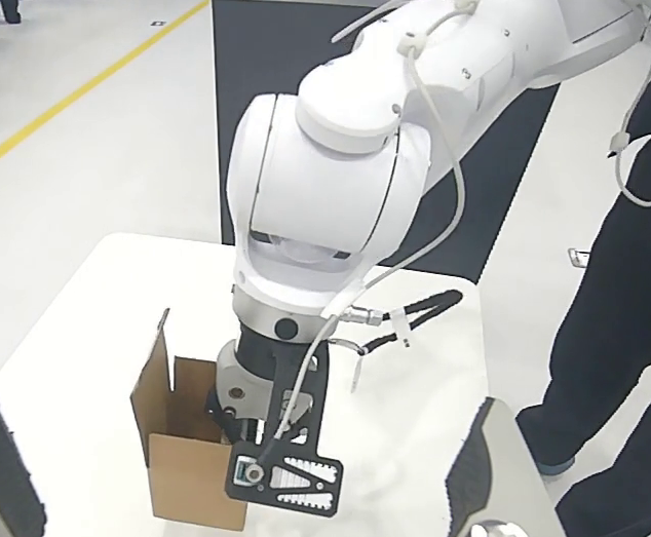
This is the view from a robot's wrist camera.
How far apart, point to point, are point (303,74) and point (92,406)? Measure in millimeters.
Estimated: 921 millimeters.

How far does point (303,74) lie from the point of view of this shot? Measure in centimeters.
About 120.6 centimeters from the camera.

